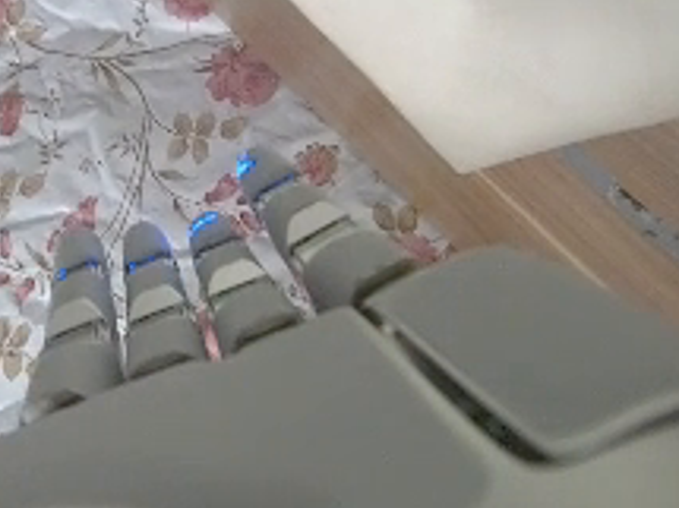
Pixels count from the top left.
Tell me which of the surface at x=667, y=42 and the surface at x=611, y=102 sits nearer to the lens.
The surface at x=667, y=42 is closer to the camera.
Estimate the distance that separates the surface at x=386, y=64 and the surface at x=611, y=102. Round it.
I get 12 cm.
Say the depth of the surface at x=386, y=64. Round it.
Depth: 36 cm.
Need to know how much deeper the surface at x=1, y=345 is than the surface at x=592, y=39. Round it.
Depth difference is 31 cm.
Depth comparison between the surface at x=453, y=162 and the surface at x=216, y=200: which is farther?
The surface at x=216, y=200 is farther.
